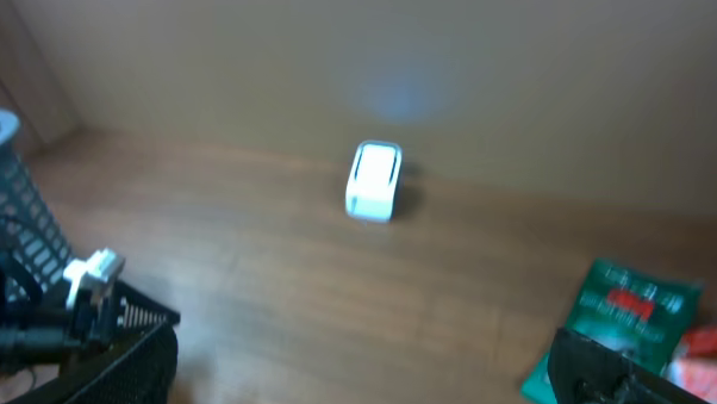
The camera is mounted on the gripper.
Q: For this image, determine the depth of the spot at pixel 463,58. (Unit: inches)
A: roughly 25.6 inches
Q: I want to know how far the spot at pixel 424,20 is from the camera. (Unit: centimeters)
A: roughly 62.9 centimeters
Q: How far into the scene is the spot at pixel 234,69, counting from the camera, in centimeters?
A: roughly 79.9 centimeters
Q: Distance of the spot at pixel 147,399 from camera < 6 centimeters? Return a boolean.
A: false
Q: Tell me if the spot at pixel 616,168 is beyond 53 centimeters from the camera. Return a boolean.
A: true
